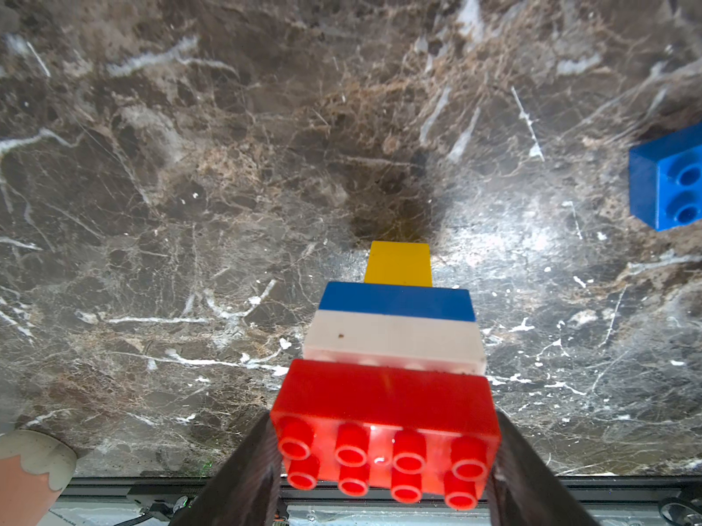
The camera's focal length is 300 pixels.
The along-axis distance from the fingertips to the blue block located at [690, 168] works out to 0.056 meters.
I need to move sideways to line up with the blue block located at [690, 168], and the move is 0.121 meters right.
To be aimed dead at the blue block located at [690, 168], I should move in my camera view up.
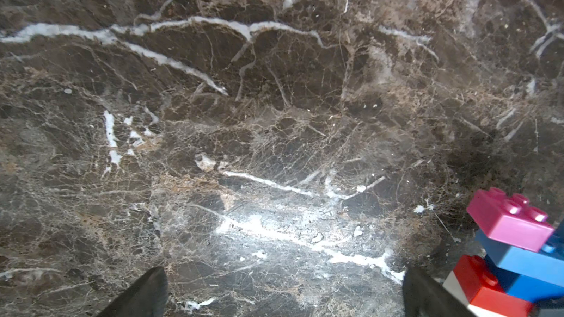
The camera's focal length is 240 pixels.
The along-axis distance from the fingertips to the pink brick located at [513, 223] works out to 0.053 meters.
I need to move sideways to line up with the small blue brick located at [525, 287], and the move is 0.174 meters right.
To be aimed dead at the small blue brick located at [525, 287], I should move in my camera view down.
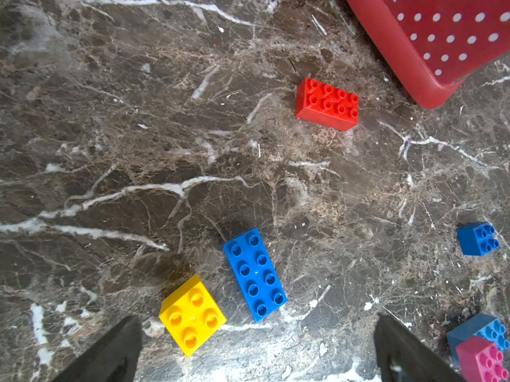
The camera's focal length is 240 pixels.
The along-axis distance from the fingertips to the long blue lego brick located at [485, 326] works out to 0.111 meters.
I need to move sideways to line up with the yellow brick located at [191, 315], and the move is 0.043 meters left.
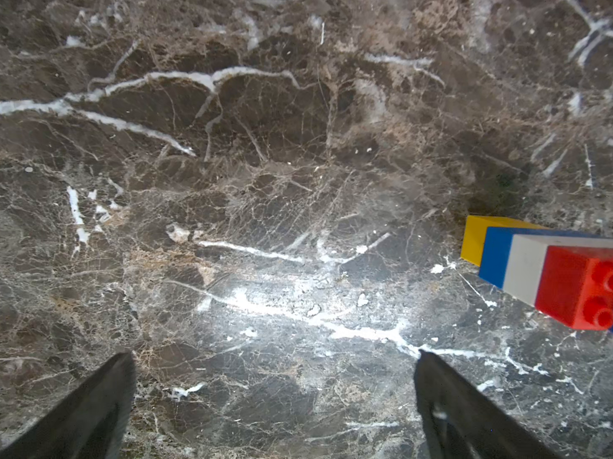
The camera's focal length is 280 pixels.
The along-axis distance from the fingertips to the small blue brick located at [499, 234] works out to 0.082 meters.
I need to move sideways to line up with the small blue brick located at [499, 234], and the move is 0.135 meters right.
